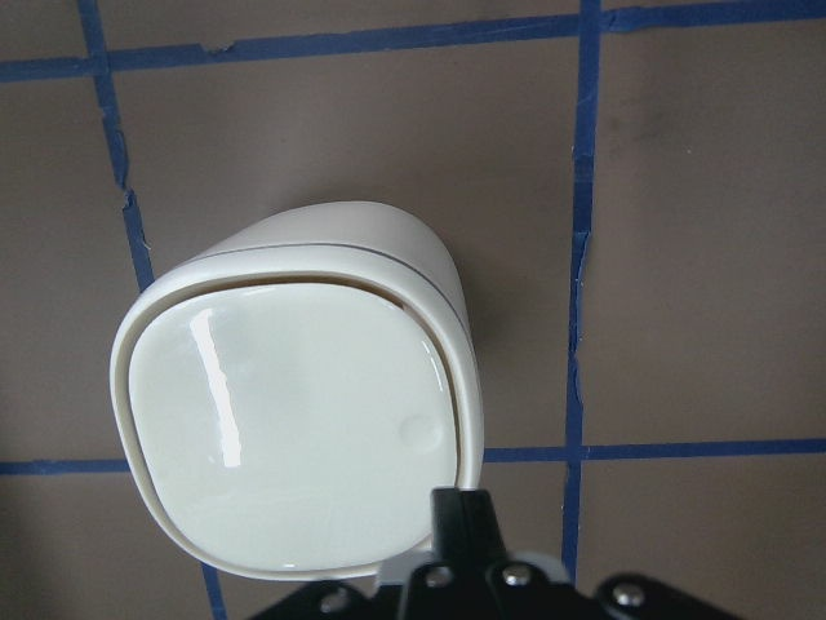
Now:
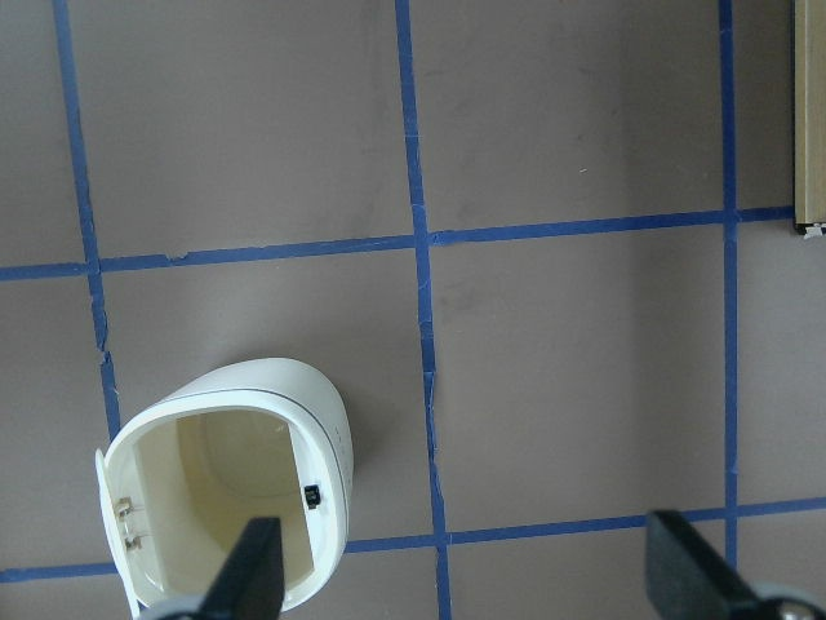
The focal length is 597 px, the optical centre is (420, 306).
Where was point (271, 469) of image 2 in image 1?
hidden
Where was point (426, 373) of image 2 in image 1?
[577, 234]
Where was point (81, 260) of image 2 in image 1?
[83, 52]
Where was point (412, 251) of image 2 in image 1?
[574, 41]
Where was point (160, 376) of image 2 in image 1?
[204, 226]
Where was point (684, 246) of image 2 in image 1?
out of view
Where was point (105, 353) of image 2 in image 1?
[127, 192]
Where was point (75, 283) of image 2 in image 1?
[77, 88]
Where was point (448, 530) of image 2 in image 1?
[585, 442]
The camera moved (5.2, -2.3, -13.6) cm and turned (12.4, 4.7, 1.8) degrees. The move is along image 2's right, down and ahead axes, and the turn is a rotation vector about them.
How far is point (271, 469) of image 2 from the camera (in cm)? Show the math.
Match in image 1: hidden, so can't triangulate
Depth ≈ 46.1 cm
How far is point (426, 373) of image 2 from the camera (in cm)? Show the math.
Match in image 1: (577, 234)
Lens distortion: small
Without the rotation = (577, 234) rotated by (-12.4, -4.7, -1.8) degrees = (525, 360)
Parallax in x = 525 - 426 = 99 px
Pixels from centre = 525 - 420 = 105 px
Depth = (focal length · move right - pixels from centre · move ahead) / parallax = (597 · 5.2 - 105 · (-13.6)) / 99 = (3104.4 - (-1428)) / 99 = 4532.4 / 99 = 45.8 cm
